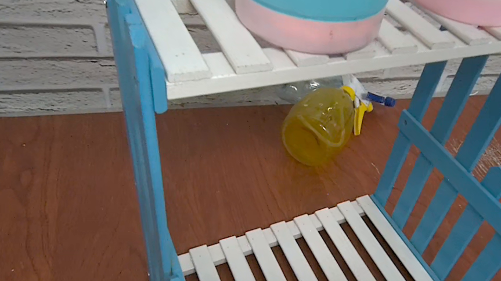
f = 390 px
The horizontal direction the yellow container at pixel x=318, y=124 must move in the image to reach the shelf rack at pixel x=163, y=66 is left.
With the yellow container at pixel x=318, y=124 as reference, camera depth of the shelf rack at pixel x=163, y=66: closer.
